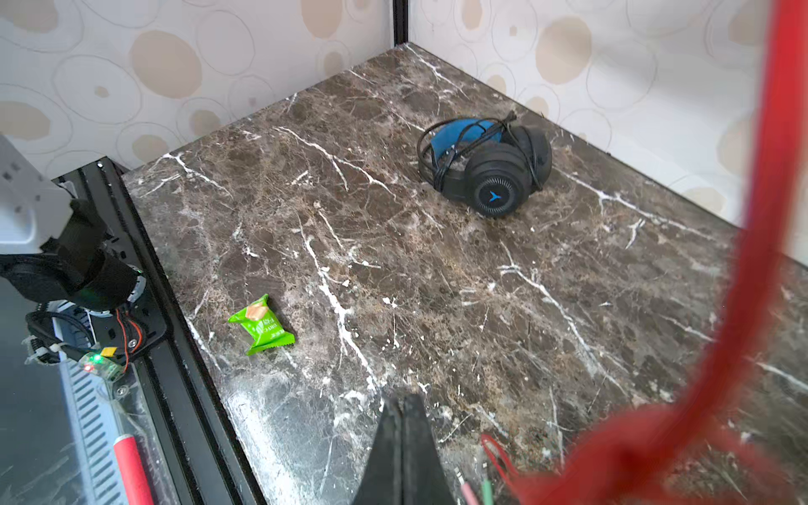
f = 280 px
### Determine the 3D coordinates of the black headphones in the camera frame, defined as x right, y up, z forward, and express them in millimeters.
(143, 103, 382)

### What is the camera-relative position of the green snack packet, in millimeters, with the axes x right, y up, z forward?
(-177, -79, 342)

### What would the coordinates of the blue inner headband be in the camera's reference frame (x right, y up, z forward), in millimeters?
(74, 184, 511)

